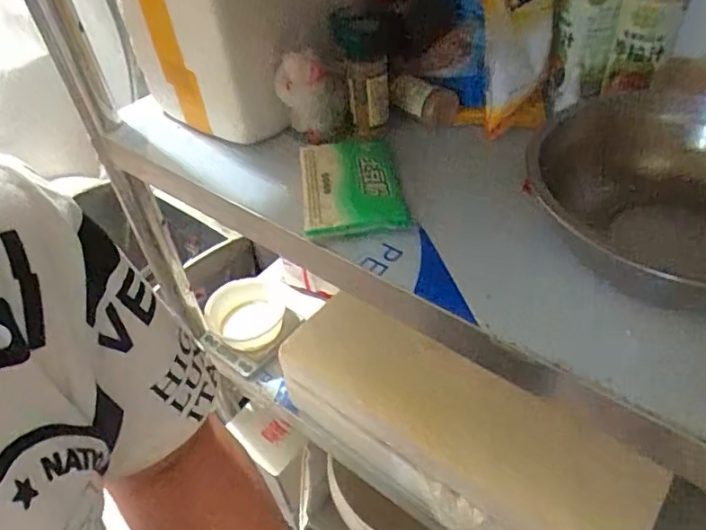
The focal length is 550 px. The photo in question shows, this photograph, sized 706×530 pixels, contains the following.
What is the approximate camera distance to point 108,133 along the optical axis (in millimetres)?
544

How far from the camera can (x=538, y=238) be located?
59.9cm

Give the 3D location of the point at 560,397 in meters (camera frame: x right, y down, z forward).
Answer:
(0.130, 0.083, 0.347)

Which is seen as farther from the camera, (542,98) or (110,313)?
(542,98)

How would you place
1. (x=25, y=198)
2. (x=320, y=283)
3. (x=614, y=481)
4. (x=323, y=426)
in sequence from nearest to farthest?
(x=25, y=198) < (x=614, y=481) < (x=323, y=426) < (x=320, y=283)

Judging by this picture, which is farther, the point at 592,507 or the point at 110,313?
the point at 592,507

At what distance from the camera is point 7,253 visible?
0.193 metres

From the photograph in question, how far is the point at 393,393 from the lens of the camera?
2.001 feet

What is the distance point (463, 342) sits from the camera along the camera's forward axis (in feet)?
1.235

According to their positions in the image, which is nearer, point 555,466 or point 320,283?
point 555,466

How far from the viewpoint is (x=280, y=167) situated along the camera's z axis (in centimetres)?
49.8

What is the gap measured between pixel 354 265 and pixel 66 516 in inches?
9.55

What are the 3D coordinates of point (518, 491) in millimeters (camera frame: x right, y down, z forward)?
(161, 221, 536)

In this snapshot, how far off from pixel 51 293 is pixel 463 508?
1.554 feet

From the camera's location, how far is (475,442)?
0.563 metres

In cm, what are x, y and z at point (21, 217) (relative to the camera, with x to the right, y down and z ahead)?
(-12.2, -1.7, 20.3)

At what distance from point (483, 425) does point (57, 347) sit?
44.4 centimetres

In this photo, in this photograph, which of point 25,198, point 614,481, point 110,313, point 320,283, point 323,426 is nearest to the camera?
point 25,198

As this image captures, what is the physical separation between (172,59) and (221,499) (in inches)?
14.94

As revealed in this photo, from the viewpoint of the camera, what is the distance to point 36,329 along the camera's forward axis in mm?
208

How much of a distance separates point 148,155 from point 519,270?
41.7cm

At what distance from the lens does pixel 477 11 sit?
1.225 ft

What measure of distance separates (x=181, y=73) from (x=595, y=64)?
384mm
